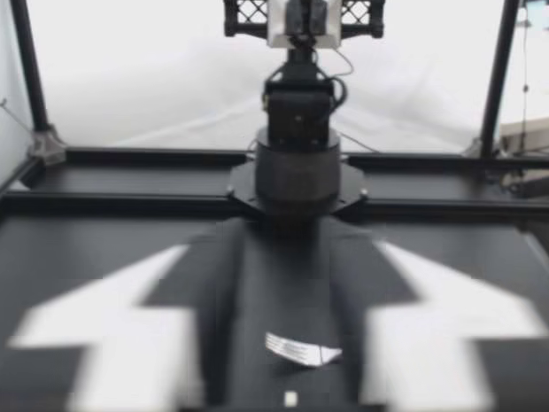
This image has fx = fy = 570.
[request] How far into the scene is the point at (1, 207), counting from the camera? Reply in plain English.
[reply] That's 31.1 in.
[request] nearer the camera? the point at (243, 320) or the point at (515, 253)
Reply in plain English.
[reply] The point at (243, 320), I think.
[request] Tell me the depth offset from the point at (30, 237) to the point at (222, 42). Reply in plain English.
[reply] The point at (222, 42) is farther by 9.2 in.
